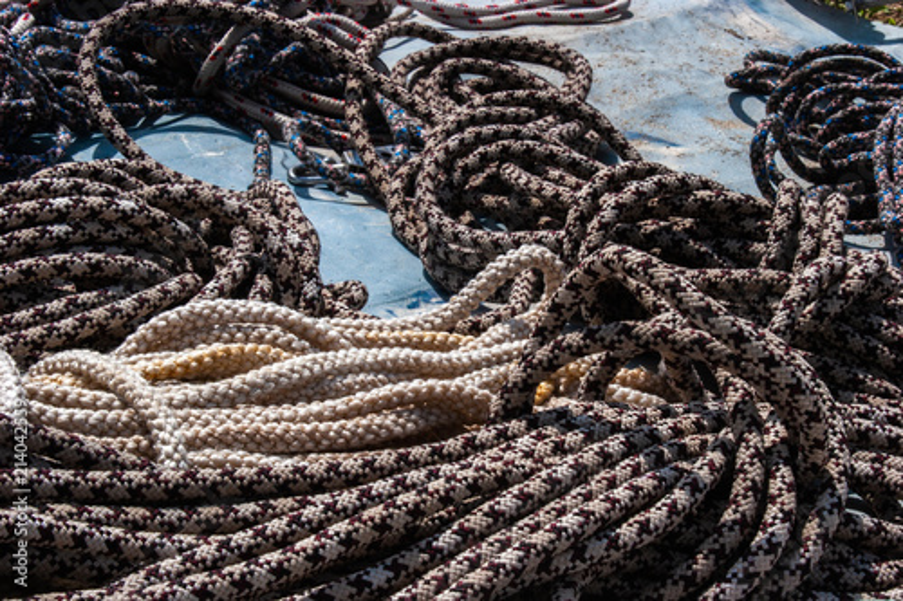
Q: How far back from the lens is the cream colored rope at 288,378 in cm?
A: approx. 89.1 cm
